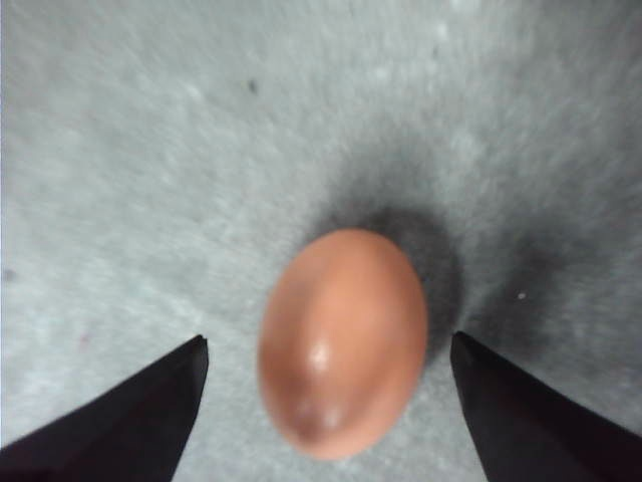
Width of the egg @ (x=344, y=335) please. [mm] 41 millimeters
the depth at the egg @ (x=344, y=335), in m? 0.103 meters
